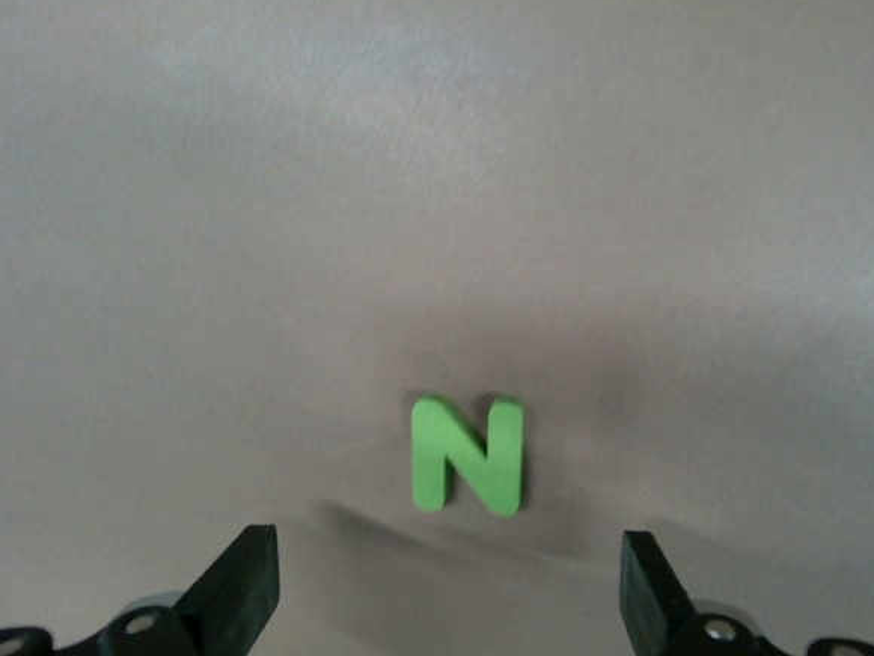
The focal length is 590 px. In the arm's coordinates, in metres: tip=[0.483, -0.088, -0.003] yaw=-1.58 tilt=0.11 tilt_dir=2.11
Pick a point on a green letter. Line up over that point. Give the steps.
Green letter: at (446, 444)
Where the gripper would land: (453, 547)
Error right in the image ≈ 0.001 m
Error up in the image ≈ 0.034 m
Image right, in the arm's axes = (cos(yaw), sin(yaw)) = (cos(-1.58), sin(-1.58)) = (-0.009, -1.000)
Image up, in the arm's axes = (-sin(yaw), cos(yaw)) = (1.000, -0.009)
Move = error right × image right + error up × image up = 0.001 × (-0.009, -1.000) + 0.034 × (1.000, -0.009) = (0.034, -0.001) m
Goal = tip + move = (0.483, -0.088) + (0.034, -0.001) = (0.517, -0.089) m
Distance to move = √(0.034² + (-0.001)²) = 0.034 m
Lined up before moving (within 0.02 m)? 0.034 ≥ 0.02, so no
